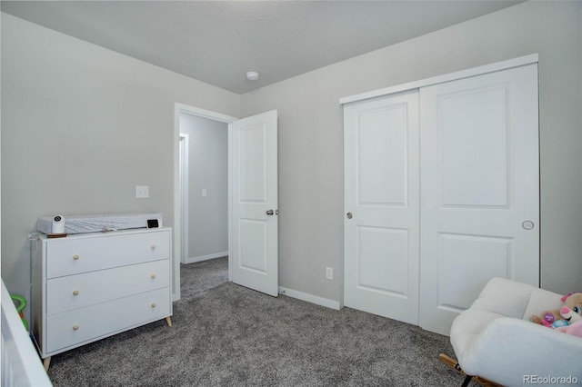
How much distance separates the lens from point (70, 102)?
219 cm

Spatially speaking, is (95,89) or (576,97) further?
(95,89)

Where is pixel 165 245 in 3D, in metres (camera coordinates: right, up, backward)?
(-1.01, -0.42, -2.25)

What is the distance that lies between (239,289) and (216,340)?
109 centimetres

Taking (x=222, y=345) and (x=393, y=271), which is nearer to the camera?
(x=222, y=345)

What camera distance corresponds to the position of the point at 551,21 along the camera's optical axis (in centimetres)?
175

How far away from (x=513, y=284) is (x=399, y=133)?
4.30 ft

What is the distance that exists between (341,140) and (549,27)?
5.06 ft

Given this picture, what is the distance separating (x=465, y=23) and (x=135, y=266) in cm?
300

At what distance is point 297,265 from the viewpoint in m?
2.92

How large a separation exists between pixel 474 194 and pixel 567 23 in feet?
3.77

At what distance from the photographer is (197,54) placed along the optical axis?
2.48m

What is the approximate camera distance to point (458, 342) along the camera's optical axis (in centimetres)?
131

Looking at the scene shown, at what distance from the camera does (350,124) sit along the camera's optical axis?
2.58 m

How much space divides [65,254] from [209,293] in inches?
58.6

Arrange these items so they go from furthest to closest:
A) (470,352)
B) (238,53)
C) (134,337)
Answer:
(238,53)
(134,337)
(470,352)

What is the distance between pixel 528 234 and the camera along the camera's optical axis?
5.91 ft

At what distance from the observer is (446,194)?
2096 millimetres

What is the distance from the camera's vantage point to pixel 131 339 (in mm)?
2049

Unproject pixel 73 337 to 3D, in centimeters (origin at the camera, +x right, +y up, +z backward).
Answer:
(-140, -92, -179)

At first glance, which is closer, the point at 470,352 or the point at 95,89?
the point at 470,352

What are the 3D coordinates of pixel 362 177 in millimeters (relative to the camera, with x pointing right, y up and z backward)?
(643, 143, -2516)

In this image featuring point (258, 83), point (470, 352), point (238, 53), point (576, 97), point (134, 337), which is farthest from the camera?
point (258, 83)
